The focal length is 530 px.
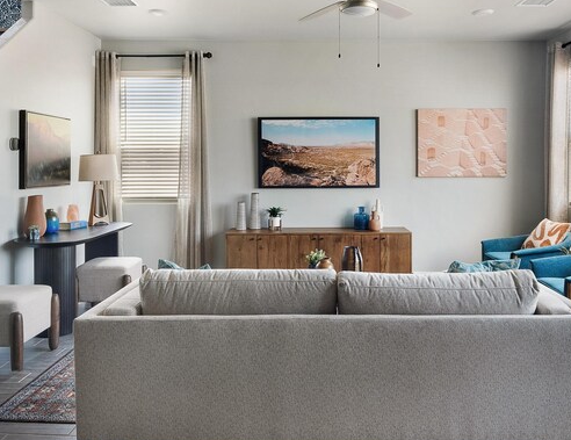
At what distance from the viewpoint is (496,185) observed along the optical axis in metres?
5.98

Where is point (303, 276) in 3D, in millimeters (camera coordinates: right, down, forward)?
(82, 254, 2381)

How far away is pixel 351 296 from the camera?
231cm

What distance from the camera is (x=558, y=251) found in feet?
15.5

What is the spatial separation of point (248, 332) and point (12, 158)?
3.07 m

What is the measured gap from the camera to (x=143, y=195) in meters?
6.13

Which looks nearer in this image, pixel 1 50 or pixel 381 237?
pixel 1 50

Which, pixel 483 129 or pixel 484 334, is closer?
pixel 484 334

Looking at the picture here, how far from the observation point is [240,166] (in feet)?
19.9

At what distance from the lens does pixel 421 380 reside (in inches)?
88.2

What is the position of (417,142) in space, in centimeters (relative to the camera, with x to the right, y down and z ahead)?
(150, -89, 595)

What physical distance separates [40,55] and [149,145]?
1631 millimetres

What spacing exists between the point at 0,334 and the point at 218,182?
3010 millimetres

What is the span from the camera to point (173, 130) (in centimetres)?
605

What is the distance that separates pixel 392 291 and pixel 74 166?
4.14 meters

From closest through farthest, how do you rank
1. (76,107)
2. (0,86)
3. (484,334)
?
(484,334)
(0,86)
(76,107)

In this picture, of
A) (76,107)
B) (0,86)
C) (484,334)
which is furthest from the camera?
(76,107)

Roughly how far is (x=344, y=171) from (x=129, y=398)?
4.13 metres

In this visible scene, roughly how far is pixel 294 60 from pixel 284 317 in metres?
4.28

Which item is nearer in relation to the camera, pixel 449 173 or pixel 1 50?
pixel 1 50

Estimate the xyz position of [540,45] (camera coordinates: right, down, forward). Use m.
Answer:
(2.90, -1.98, 5.84)

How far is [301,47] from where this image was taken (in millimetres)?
5932

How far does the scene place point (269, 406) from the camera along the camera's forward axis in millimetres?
2288
